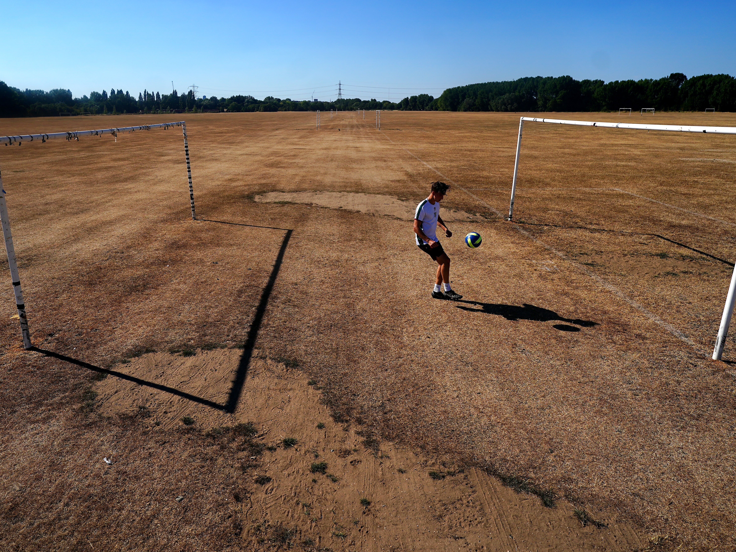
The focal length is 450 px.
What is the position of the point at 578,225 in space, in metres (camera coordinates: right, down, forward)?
(6.36, -1.53, 13.53)

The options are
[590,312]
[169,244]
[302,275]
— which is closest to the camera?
[590,312]

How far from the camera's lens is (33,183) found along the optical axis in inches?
779

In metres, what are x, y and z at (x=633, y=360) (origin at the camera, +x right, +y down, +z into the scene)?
(3.74, 1.20, 6.32)

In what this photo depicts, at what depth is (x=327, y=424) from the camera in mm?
5088

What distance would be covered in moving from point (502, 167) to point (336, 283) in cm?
1905

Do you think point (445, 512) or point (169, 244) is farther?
point (169, 244)

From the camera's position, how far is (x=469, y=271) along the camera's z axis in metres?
9.85

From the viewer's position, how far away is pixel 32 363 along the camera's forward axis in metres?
6.15

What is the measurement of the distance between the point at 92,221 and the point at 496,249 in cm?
1181

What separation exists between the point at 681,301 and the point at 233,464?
8147 mm

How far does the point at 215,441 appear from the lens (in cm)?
481

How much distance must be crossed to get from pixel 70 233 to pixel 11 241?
285 inches

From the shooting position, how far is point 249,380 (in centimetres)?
588

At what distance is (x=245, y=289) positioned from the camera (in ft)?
28.7

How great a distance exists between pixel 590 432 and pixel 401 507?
7.71ft

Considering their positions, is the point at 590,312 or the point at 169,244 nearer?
the point at 590,312

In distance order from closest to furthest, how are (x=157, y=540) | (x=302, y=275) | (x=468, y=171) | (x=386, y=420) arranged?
(x=157, y=540)
(x=386, y=420)
(x=302, y=275)
(x=468, y=171)

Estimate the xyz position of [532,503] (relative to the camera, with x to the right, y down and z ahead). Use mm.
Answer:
(1499, 2065, 4081)

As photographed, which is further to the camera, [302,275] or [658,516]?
[302,275]

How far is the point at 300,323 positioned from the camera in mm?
7383

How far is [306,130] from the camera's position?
58.4 metres

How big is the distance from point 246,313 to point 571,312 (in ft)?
18.4
